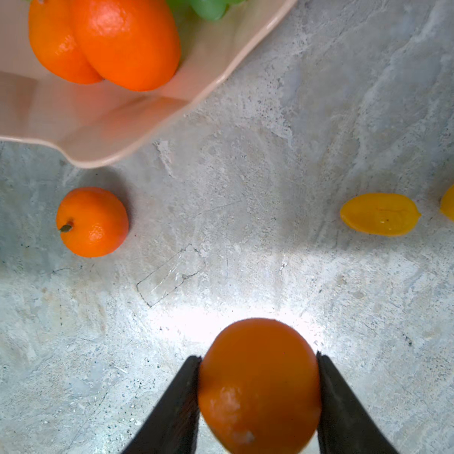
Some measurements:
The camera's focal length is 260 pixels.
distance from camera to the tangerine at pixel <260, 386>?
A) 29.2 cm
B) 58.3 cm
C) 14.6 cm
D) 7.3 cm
D

